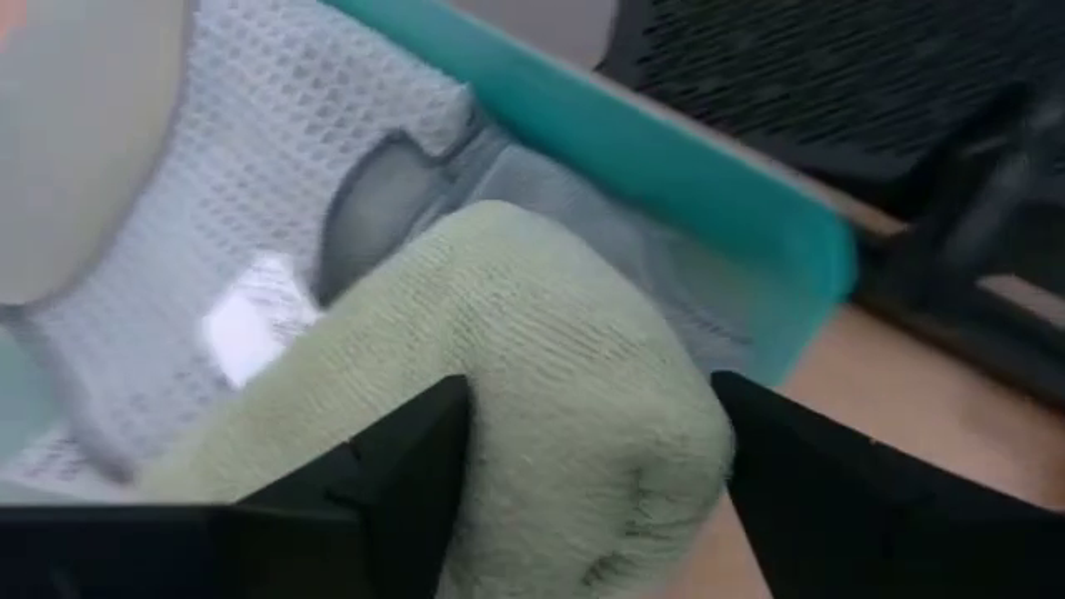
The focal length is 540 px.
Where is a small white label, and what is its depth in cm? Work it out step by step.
Position in the image: (258, 316)
Endpoints: (210, 359), (295, 277)
Size in the image = √((295 - 210)² + (359 - 277)²) = 118 px
Actual size ≈ 3.9 cm
Depth = focal length · actual size / size in the image = 540 · 3.9 / 118 = 17.8 cm
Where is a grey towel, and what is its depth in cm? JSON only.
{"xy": [267, 183], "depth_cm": 19.6}
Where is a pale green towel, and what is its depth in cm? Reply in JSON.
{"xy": [549, 400], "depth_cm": 9.7}
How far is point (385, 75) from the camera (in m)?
0.184
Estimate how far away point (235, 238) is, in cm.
19.6
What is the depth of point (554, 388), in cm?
9.7
